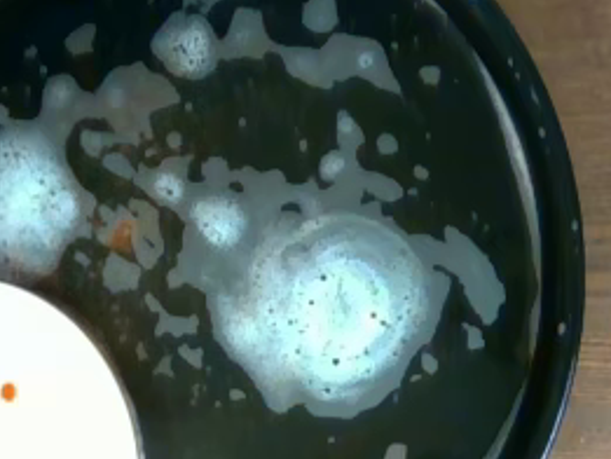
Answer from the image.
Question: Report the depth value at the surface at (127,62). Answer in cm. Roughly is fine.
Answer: 36 cm

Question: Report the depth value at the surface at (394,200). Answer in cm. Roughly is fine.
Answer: 32 cm

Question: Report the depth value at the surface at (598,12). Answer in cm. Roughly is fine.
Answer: 30 cm

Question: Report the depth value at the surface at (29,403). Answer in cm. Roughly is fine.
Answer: 37 cm

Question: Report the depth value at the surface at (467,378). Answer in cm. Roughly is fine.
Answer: 31 cm

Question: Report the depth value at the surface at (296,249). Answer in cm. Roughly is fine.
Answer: 33 cm

